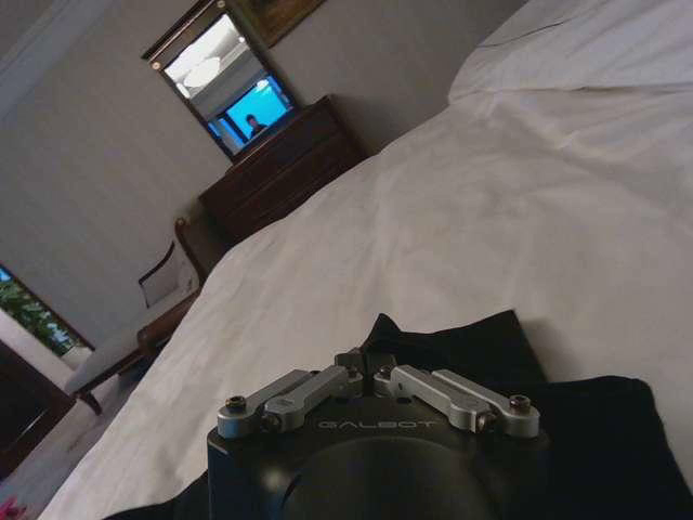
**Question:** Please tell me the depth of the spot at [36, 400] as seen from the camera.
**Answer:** 4308 millimetres

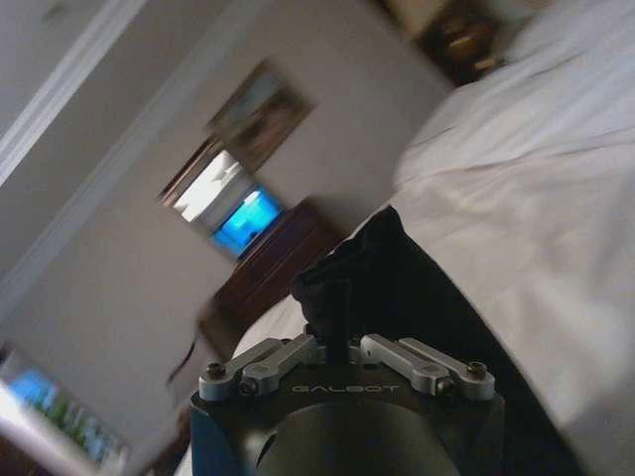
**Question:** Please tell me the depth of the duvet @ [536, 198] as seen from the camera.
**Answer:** 533 millimetres

